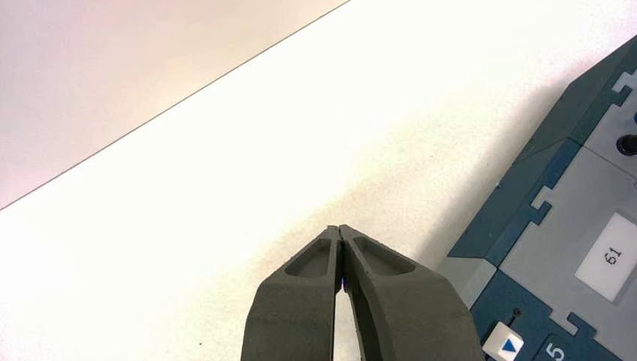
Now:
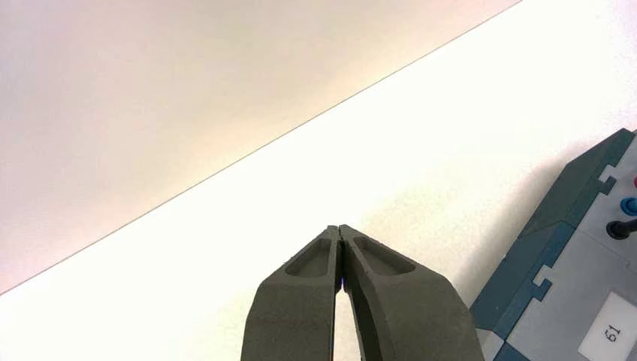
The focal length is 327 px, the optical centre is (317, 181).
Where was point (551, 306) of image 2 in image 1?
[549, 230]
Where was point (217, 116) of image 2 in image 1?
[167, 27]
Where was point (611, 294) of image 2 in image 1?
[615, 215]
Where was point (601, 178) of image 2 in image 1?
[615, 88]
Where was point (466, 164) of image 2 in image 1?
[460, 86]
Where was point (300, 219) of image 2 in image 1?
[275, 152]
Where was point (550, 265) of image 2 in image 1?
[552, 186]
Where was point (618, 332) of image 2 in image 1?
[619, 254]
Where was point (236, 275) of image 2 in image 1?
[206, 215]
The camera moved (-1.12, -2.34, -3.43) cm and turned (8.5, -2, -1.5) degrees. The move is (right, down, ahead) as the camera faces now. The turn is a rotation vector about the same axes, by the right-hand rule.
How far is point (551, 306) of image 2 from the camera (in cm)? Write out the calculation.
Same point in image 1: (549, 230)
Lens distortion: small
Corrected for the turn = (549, 230) rotated by (-8.5, 2, 1.5) degrees = (573, 290)
Shift in x = 573 − 551 = 22 px
Pixels from centre = 573 − 317 = 256 px
Depth = (focal length × move right − pixels from centre × move ahead) / shift = (327 × (-1.12) − 256 × (-3.43)) / 22 = (-366.24 − (-878.08)) / 22 = 511.84 / 22 = 23.3 cm
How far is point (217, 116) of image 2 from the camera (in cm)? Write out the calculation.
Same point in image 1: (167, 27)
Lens distortion: small
Corrected for the turn = (167, 27) rotated by (-8.5, 2, 1.5) degrees = (192, 81)
Shift in y = 81 − 116 = -35 px
Pixels from centre = 81 − 181 = -100 px
Depth = (focal length × move down − pixels from centre × move ahead) / shift = (327 × (-2.34) − (-100) × (-3.43)) / (-35) = (-765.18 − 343) / (-35) = -1108.18 / (-35) = 31.7 cm
